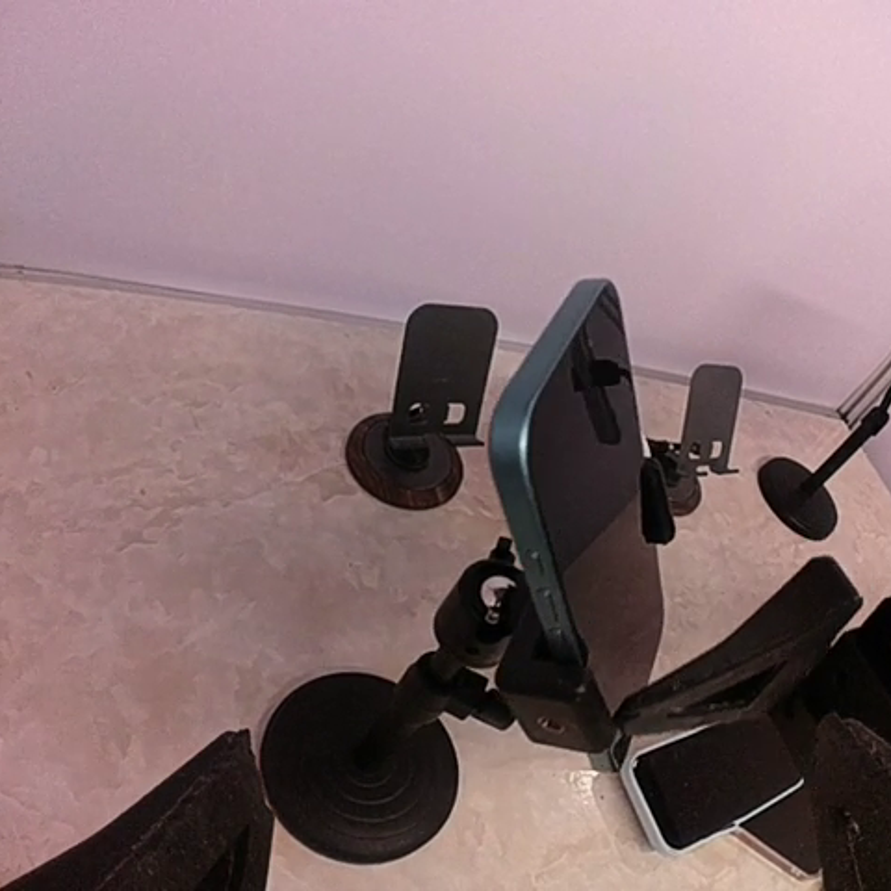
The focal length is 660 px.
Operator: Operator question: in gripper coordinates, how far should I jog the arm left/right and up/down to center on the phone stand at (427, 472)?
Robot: left 7.7 cm; down 14.6 cm
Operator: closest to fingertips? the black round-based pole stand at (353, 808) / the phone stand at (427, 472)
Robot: the black round-based pole stand
